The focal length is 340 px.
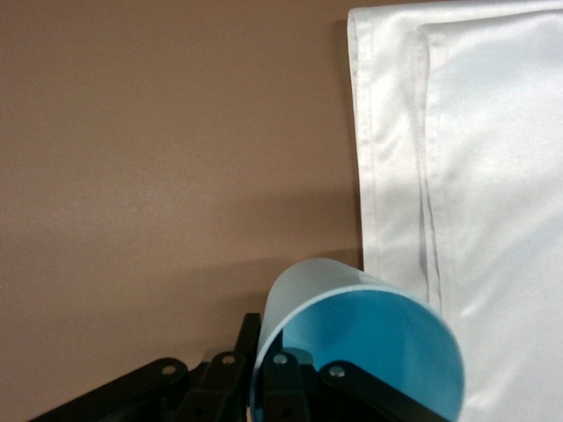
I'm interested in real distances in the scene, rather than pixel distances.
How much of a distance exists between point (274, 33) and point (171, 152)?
105 millimetres

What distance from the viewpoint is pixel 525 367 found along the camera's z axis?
9.08 inches

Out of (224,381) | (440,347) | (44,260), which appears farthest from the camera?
(44,260)

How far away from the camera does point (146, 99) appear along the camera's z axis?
224mm

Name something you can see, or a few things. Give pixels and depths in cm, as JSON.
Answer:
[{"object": "blue cup", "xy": [361, 352], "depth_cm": 19.0}, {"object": "cloth", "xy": [475, 176], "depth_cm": 22.7}]

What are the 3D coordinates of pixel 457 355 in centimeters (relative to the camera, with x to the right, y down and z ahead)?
(6.6, 5.3, 12.8)

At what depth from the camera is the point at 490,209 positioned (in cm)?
22.8

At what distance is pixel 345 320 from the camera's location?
20.5 centimetres

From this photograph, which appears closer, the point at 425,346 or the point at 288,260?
the point at 425,346

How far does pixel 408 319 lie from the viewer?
0.526ft

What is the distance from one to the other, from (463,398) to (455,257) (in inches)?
4.67

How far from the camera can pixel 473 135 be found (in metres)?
0.227

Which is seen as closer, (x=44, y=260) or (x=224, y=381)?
(x=224, y=381)

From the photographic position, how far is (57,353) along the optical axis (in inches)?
8.80

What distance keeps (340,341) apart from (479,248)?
0.114 meters

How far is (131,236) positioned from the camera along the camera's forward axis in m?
0.224

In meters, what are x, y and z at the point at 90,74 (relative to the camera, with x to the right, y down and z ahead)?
(-0.128, -0.093, 0.223)

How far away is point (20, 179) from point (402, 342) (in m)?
0.252
